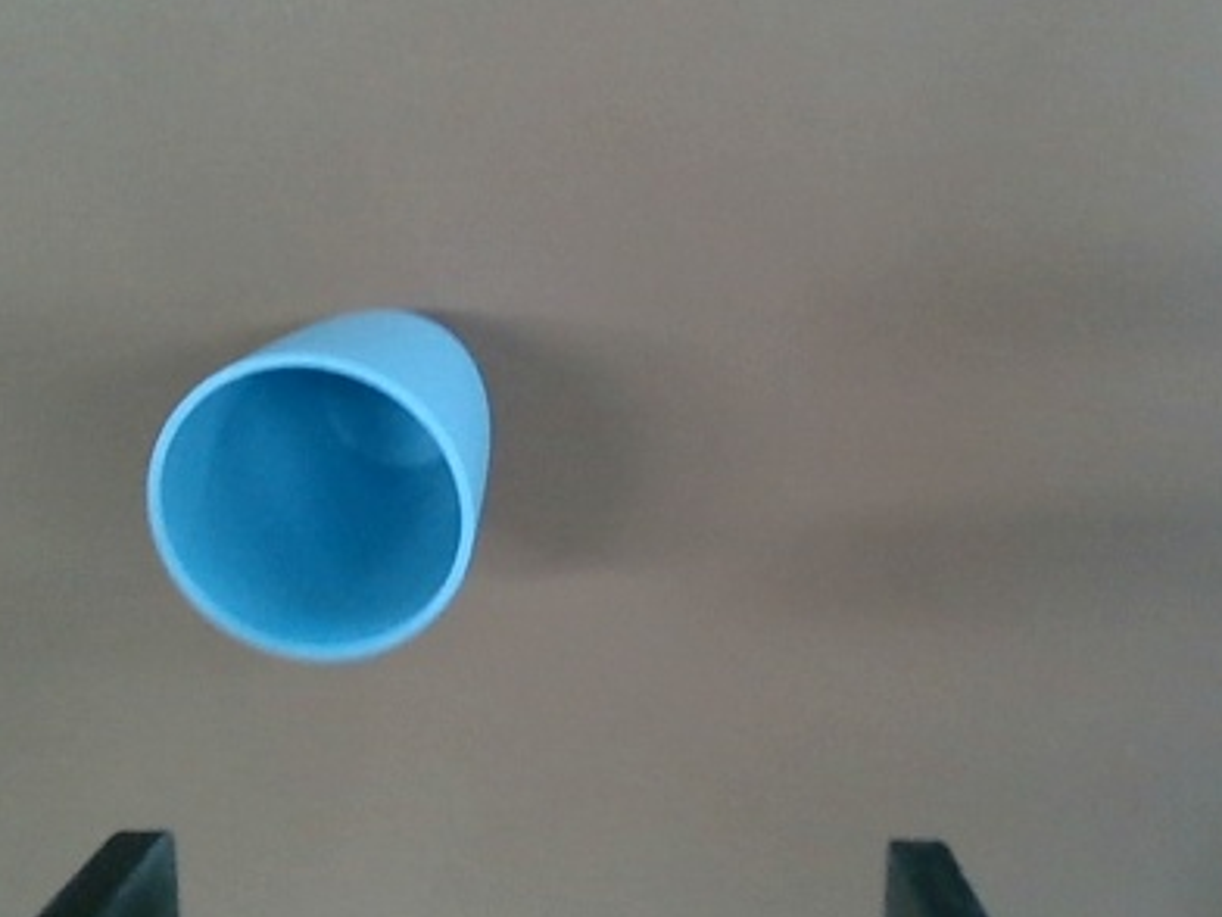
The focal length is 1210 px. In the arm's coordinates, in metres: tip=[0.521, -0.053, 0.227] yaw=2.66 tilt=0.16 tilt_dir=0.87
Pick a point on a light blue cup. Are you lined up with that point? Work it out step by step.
Light blue cup: pixel (319, 472)
Going straight down, the gripper lands at: (606, 415)
Offset right in the image ≈ -0.091 m
Offset up in the image ≈ -0.015 m
Image right, in the arm's axes = (cos(yaw), sin(yaw)) = (cos(2.66), sin(2.66)) = (-0.886, 0.463)
Image up, in the arm's axes = (-sin(yaw), cos(yaw)) = (-0.463, -0.886)
Move = offset right × image right + offset up × image up = -0.091 × (-0.886, 0.463) + (-0.015) × (-0.463, -0.886) = (0.088, -0.029) m
Target = tip + move = (0.521, -0.053) + (0.088, -0.029) = (0.609, -0.082) m
Length of the move = √(0.088² + (-0.029)²) = 0.093 m
Lined up (within 0.02 m)? 0.093 ≥ 0.02, so no
